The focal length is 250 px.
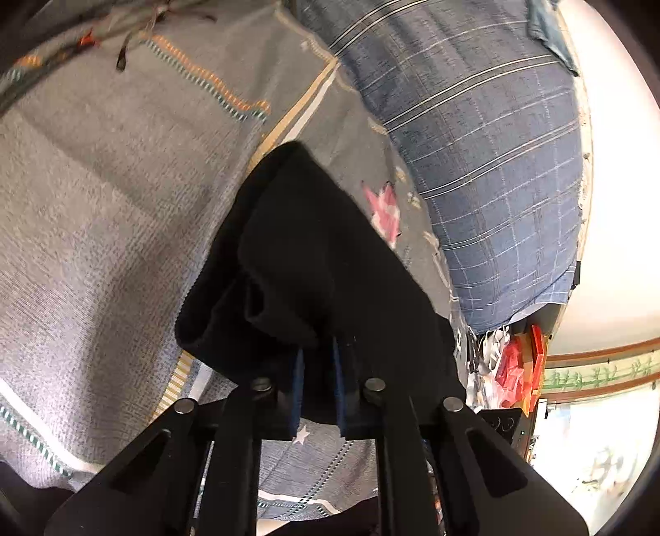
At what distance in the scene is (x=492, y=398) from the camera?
0.611 metres

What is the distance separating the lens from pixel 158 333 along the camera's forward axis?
8.1cm

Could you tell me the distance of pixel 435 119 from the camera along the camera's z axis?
0.308 metres

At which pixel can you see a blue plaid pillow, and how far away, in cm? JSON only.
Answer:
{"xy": [487, 144], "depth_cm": 32.2}

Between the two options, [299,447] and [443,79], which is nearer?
[299,447]

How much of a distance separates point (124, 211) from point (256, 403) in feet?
0.265

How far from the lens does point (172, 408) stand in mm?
62

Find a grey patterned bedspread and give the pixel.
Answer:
(103, 206)

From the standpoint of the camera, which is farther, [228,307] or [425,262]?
[425,262]

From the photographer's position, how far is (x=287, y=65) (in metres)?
0.149

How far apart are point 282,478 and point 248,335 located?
0.316ft

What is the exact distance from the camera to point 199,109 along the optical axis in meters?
0.095

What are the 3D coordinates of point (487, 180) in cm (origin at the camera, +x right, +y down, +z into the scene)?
(30.7, -16.3, 37.0)

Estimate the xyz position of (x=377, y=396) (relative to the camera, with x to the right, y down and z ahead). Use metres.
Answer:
(0.018, 0.040, 0.070)

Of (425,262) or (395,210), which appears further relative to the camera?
(425,262)

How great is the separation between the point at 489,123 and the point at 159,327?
47.9 centimetres

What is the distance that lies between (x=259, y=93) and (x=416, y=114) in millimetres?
288

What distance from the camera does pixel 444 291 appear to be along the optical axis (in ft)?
1.253

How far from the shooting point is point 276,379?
8.2 cm
